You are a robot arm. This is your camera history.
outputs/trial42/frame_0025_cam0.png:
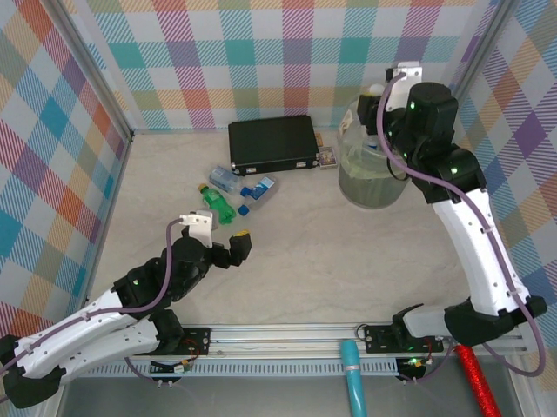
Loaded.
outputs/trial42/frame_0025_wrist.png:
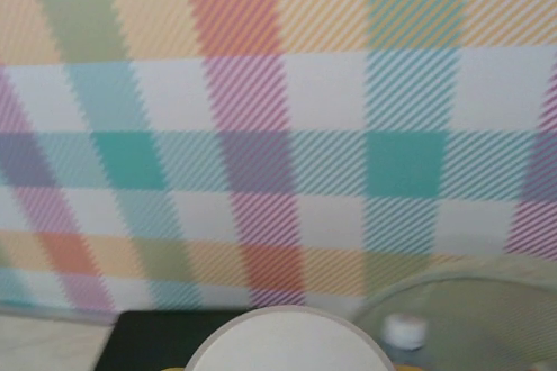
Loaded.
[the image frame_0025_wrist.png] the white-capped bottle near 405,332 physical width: 34 mm
